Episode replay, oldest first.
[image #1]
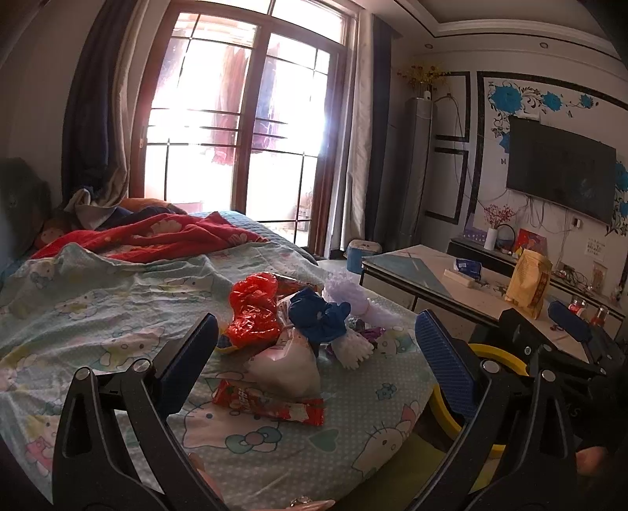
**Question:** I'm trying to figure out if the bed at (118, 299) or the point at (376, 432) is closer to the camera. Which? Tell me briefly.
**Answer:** The nearer one is the point at (376, 432).

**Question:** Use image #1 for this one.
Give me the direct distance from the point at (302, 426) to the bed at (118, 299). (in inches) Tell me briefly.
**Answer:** I'd say 14.5 inches.

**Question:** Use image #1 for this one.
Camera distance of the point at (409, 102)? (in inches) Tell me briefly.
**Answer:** Close to 81.1 inches.

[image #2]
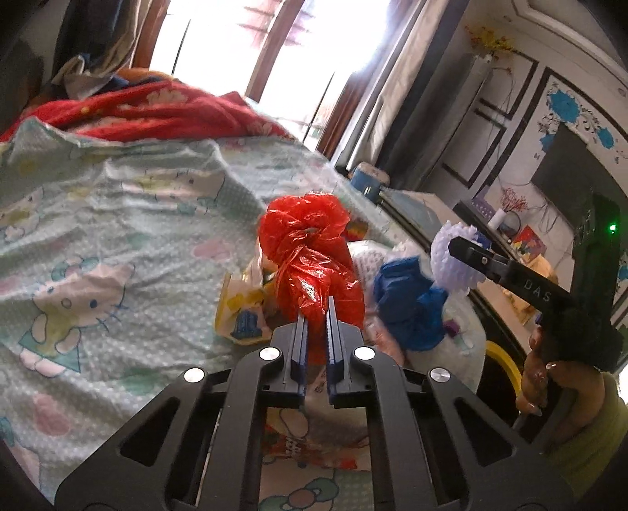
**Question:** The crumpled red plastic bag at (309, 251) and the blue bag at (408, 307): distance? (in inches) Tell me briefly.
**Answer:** Just about 3.1 inches.

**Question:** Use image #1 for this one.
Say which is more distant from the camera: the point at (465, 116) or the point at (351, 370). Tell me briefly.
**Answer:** The point at (465, 116), it's more distant.

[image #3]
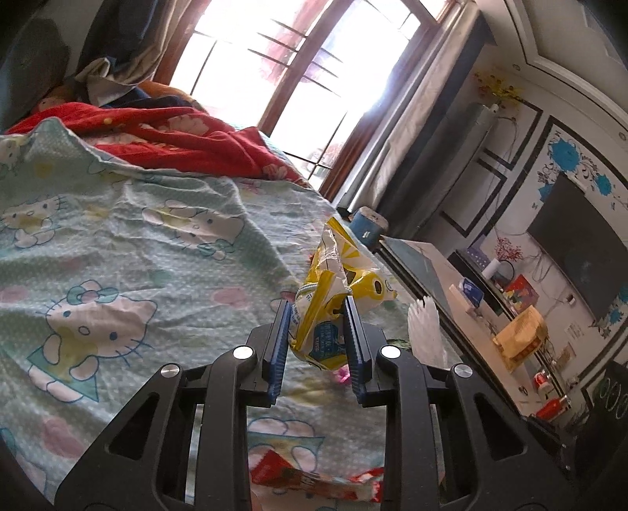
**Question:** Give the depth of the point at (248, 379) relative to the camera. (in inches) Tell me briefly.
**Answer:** Roughly 2.7 inches from the viewpoint.

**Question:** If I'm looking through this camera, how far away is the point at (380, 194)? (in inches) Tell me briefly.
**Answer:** The point at (380, 194) sits about 79.0 inches away.

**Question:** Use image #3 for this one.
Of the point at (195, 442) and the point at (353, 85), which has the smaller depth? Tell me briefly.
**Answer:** The point at (195, 442) is closer.

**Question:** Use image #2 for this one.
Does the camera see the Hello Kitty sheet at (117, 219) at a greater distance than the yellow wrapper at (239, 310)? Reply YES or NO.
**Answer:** YES

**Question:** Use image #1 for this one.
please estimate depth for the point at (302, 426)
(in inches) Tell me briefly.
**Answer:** Looks like 7.5 inches.

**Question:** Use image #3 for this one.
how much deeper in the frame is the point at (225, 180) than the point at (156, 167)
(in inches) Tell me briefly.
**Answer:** Just about 2.8 inches.

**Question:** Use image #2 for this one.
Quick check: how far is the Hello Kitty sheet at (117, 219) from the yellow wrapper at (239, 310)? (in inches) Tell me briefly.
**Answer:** My estimate is 7.0 inches.

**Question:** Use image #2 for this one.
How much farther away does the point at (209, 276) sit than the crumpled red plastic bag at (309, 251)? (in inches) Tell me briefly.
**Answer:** 1.7 inches behind.

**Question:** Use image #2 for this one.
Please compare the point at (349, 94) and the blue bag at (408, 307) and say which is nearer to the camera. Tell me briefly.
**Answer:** The blue bag at (408, 307) is the nearer one.

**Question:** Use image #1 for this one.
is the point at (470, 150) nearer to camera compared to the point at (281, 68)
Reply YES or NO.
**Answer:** NO

